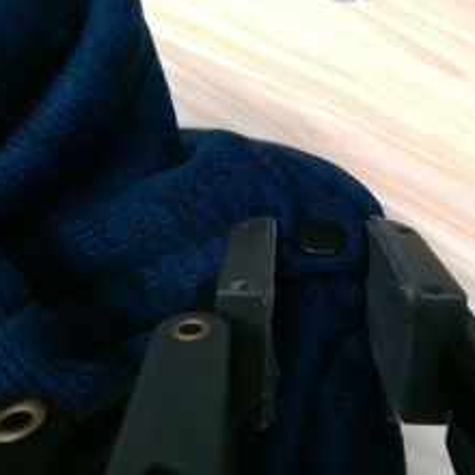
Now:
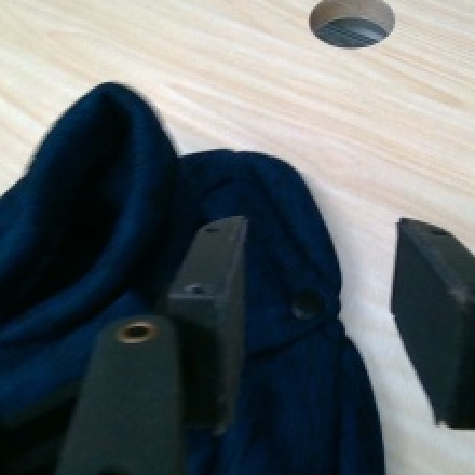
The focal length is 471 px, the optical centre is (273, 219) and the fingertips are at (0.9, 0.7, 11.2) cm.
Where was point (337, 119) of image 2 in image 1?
[323, 83]
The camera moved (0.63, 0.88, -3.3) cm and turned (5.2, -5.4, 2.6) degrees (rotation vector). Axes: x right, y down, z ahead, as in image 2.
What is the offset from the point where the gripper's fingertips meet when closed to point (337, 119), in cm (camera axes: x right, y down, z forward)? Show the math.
Match in image 1: (323, 83)
Lens distortion: small
Without the rotation = (323, 83) rotated by (-5.2, 5.4, -2.6) degrees = (362, 124)
Parallax in x = 362 - 337 = 25 px
Pixels from centre = 362 - 273 = 89 px
Depth = (focal length * move right - pixels from centre * move ahead) / parallax = (471 * 0.63 - 89 * (-3.3)) / 25 = (296.73 - (-293.7)) / 25 = 590.43 / 25 = 23.6 cm
Right of the camera = (x - centre x) * depth / focal length = (337 - 273) * 23.6 / 471 = 3.2 cm
Down from the camera = (y - centre y) * depth / focal length = (119 - 219) * 23.6 / 471 = -5.0 cm
From the fingertips = (right, down, depth) - fingertips = (3.2, -5.0, 23.6) - (0.9, 0.7, 11.2) = (2.3, -5.7, 12.4) cm
Between the fingers? no
